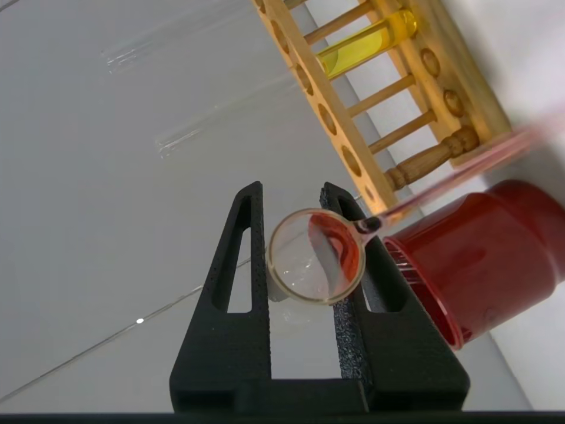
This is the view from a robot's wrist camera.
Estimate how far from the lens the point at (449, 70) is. approx. 23.0 centimetres
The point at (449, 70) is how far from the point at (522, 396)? approx. 43.3 centimetres
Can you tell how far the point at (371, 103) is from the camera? approx. 27.1 centimetres
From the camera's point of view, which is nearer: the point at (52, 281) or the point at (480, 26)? the point at (480, 26)
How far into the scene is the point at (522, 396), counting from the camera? approx. 47.1 centimetres
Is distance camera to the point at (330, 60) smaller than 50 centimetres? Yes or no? yes
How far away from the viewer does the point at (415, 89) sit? approx. 27.7 centimetres
